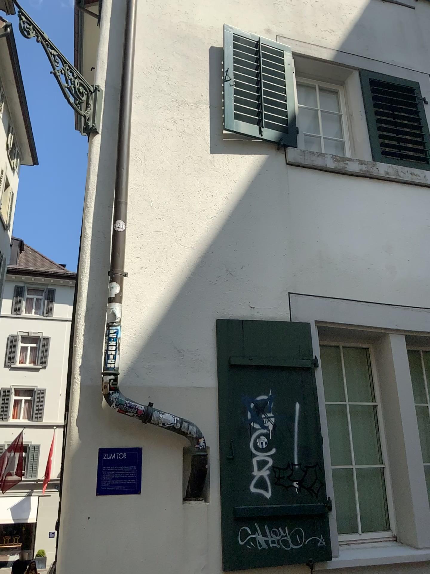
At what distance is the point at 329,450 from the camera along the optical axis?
12.6 feet

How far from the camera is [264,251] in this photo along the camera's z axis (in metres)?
3.94

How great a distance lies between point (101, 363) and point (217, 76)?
109 inches

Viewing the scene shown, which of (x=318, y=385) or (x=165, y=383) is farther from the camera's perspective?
(x=318, y=385)

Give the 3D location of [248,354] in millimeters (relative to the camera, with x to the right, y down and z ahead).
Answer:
(245, 515, 3586)

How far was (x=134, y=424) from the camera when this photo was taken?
3.18m

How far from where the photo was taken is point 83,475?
9.88ft

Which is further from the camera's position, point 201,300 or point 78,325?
point 201,300

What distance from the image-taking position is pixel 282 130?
4418 mm

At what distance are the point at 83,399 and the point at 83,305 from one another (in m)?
0.65

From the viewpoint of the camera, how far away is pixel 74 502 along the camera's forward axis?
9.68 feet

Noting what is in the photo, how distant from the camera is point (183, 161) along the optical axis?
13.1 feet

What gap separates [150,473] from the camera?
10.3 ft

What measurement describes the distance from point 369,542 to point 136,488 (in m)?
1.92

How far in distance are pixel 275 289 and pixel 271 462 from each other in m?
1.31

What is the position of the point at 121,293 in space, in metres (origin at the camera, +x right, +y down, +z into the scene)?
(-0.68, 0.06, 3.45)

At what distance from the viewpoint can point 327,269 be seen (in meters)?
4.05

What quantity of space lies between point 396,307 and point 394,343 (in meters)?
0.32

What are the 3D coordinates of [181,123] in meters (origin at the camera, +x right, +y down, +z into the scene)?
(-0.30, -1.39, 4.12)

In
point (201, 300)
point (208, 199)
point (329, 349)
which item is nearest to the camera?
point (201, 300)

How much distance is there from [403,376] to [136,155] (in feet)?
9.36

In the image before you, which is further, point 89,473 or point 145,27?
point 145,27

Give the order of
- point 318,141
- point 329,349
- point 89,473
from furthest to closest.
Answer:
point 318,141, point 329,349, point 89,473
